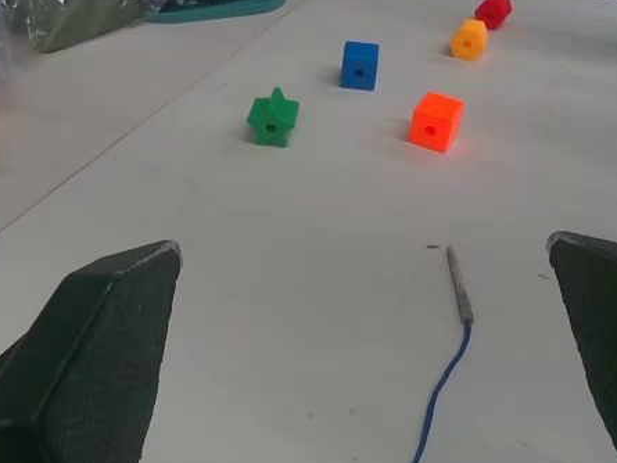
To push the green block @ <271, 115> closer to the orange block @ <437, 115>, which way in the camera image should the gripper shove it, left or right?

Right

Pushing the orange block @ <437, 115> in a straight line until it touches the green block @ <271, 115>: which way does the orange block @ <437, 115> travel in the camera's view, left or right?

Left

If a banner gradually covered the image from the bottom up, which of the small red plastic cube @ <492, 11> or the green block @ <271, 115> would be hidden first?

The green block

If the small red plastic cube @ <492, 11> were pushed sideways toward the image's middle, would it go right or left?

Left

